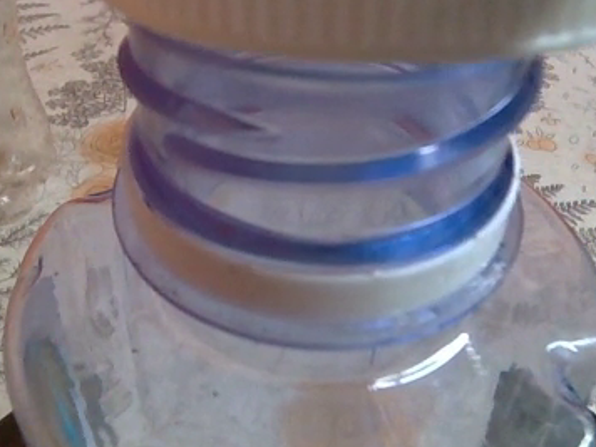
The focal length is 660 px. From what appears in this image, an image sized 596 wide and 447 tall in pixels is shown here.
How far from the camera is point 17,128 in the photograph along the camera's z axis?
26.3 centimetres

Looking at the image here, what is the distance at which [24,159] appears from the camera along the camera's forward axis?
0.907ft

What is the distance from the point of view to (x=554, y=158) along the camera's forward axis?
34.2 centimetres

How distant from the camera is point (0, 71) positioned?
0.789 feet

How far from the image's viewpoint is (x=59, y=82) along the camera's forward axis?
0.363 metres

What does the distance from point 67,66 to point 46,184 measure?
10.9 cm

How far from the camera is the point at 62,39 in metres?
0.401

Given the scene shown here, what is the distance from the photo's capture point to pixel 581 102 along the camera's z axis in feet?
1.269

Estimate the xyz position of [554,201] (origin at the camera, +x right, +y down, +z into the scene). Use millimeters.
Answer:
(124, -11, 316)

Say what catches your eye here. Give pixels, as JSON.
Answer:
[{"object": "blue-tinted bottle", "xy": [303, 441]}]

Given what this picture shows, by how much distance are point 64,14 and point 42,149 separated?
0.183 metres

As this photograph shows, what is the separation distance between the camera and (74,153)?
1.042 feet

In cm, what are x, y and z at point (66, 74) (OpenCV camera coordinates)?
(-13.5, -8.6, 37.1)

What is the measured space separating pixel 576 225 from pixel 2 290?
25.0 centimetres
